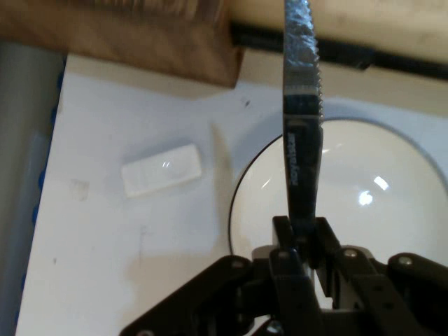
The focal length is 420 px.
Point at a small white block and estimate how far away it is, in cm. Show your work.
Pixel: (161, 171)
Opposite edges: (123, 183), (200, 159)
Size in the image = sqrt((200 - 123)**2 + (183 - 159)**2) = 81 px
Actual size ~ 7.4 cm
Distance = focal length * actual size / size in the image = 420 * 7.4 / 81 = 38.4 cm
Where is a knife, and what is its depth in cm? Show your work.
Pixel: (302, 125)
Opposite edges: (283, 121), (321, 121)
Size in the image = 321 - 283 = 38 px
Actual size ~ 1.4 cm
Distance = focal length * actual size / size in the image = 420 * 1.4 / 38 = 15.5 cm
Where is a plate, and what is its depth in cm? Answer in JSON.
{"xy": [365, 202], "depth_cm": 37.1}
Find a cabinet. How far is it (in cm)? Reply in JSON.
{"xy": [126, 35], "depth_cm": 31.7}
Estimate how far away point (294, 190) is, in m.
0.165
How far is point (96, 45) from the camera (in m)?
0.364
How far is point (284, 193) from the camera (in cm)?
37.5
